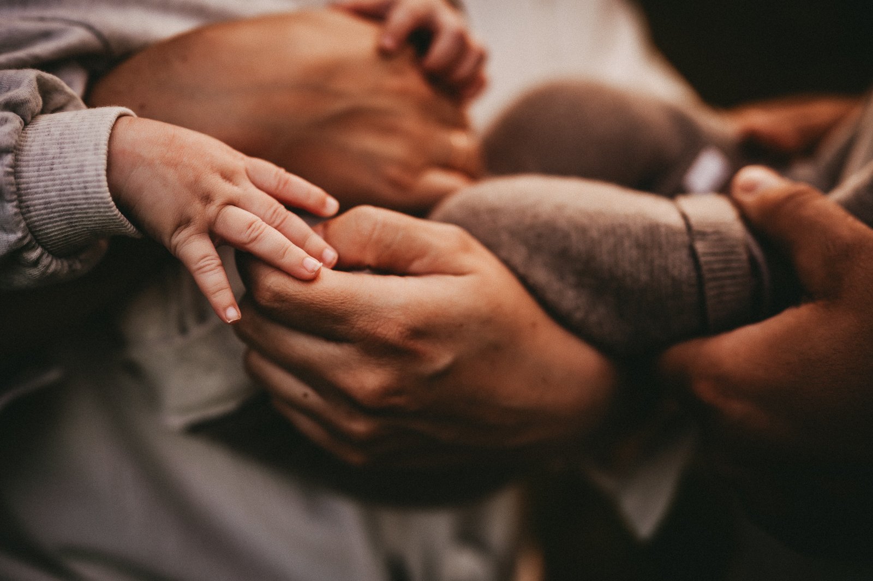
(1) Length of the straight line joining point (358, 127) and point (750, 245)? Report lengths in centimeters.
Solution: They're about 18 cm apart.
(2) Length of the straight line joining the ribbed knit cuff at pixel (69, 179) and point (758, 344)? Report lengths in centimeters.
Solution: They're about 26 cm apart.
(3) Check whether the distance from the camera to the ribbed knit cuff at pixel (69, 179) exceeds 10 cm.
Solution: Yes.
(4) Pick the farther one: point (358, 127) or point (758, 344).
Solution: Point (358, 127) is further away.
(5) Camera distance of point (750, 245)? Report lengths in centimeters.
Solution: It's roughly 23 cm from the lens.
